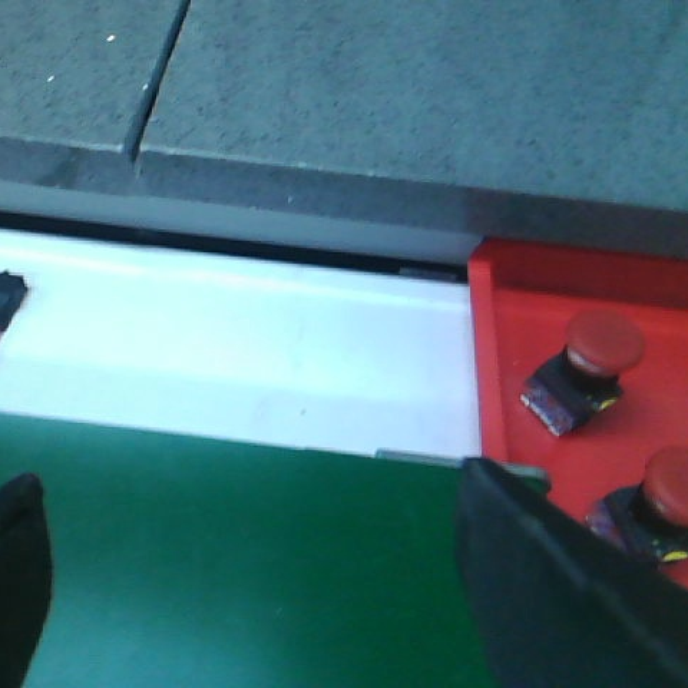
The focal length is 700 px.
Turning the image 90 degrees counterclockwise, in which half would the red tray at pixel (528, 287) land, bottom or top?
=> top
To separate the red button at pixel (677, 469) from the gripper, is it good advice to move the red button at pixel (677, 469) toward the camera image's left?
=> no
